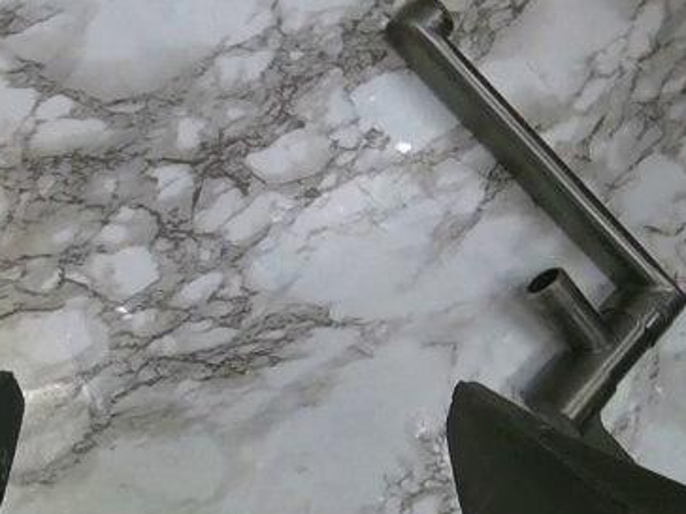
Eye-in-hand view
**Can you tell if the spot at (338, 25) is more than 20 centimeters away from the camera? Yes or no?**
Yes.

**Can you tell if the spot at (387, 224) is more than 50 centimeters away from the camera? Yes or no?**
No.

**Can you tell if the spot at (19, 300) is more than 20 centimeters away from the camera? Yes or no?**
Yes.

